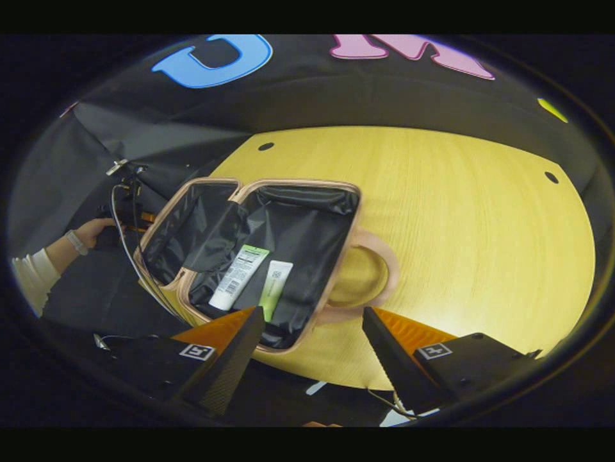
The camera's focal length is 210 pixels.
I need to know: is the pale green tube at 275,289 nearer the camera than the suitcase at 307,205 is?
Yep.
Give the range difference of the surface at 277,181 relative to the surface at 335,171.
-0.063 meters.
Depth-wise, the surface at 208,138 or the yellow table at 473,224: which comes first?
The yellow table at 473,224.
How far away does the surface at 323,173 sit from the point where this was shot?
0.429 meters.
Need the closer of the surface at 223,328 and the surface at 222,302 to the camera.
The surface at 223,328.
